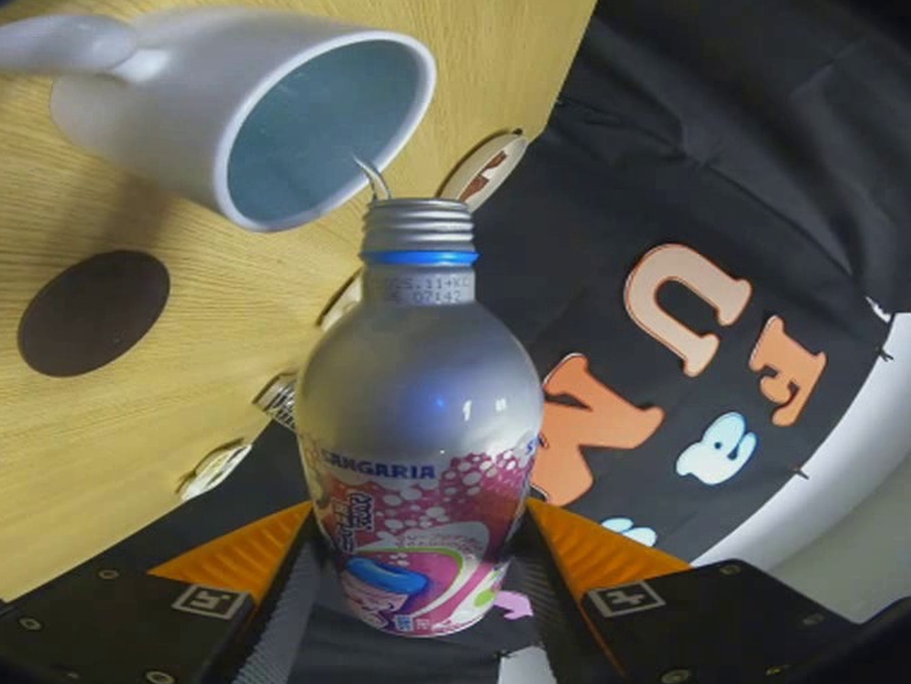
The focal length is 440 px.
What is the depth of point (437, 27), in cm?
23.6
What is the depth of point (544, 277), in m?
0.83
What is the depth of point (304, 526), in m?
0.12
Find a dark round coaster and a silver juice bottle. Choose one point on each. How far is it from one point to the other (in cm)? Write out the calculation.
Dark round coaster: pixel (93, 312), depth ~ 21.5 cm
Silver juice bottle: pixel (416, 411), depth ~ 9.0 cm
Offset across the image ~ 19.3 cm
Depth offset = 21.5 - 9.0 = 12.5 cm
Straight-line distance = sqrt(offset across the image**2 + depth offset**2) = sqrt(19.3**2 + 12.5**2) = 23.0 cm
